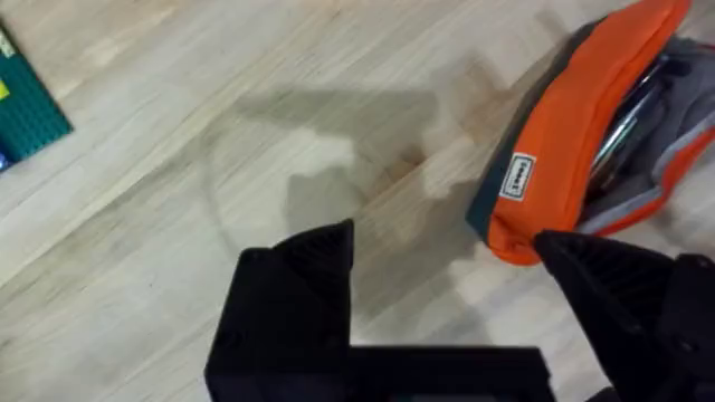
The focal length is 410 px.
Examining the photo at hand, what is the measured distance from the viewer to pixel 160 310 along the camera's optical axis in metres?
0.376

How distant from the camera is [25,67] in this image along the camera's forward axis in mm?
337

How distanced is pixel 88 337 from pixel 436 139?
0.367 metres

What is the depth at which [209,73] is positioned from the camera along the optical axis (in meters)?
0.347

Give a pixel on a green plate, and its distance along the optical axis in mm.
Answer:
(25, 105), 342 mm

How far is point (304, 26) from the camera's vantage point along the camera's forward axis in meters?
0.344

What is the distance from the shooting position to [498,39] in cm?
35.2

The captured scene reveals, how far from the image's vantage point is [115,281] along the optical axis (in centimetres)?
37.0

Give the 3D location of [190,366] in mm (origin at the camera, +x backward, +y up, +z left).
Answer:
(-384, -153, 155)

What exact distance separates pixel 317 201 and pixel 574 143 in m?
0.210

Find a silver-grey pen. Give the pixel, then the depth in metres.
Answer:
[618,133], 0.332 metres

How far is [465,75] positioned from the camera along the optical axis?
35.5 cm

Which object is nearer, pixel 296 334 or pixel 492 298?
pixel 296 334

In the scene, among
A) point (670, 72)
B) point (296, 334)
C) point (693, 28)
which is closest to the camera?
point (296, 334)

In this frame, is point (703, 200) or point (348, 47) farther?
point (703, 200)

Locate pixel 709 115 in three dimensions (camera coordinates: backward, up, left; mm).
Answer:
(-269, 59, -235)

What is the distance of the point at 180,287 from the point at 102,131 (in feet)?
0.500

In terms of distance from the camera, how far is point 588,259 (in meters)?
0.174

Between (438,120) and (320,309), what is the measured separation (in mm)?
263
